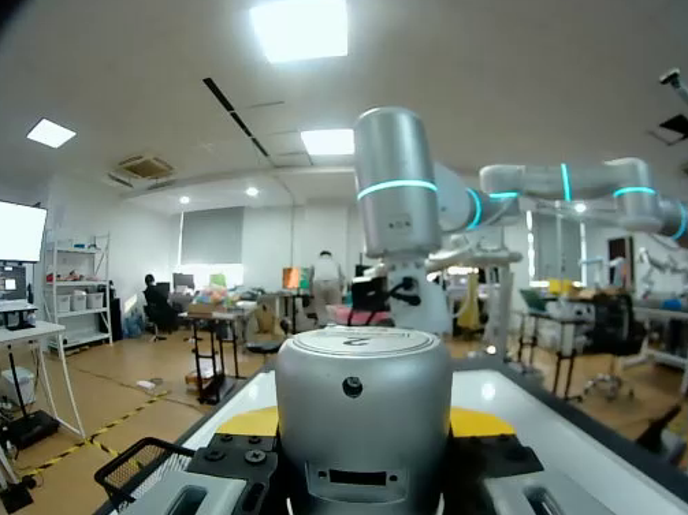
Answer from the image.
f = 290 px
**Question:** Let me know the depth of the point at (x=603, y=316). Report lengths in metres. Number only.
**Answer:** 1.77

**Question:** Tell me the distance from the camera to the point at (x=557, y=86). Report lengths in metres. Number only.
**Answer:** 1.66

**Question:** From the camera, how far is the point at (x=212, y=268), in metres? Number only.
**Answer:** 4.94

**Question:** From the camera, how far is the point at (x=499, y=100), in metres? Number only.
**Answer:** 2.12

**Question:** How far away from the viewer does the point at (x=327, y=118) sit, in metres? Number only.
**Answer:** 2.79

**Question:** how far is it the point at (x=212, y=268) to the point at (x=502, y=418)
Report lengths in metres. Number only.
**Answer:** 5.29

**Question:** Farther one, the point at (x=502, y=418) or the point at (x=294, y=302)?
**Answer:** point at (x=294, y=302)

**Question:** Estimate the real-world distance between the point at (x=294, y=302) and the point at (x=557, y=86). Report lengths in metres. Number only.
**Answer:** 4.58

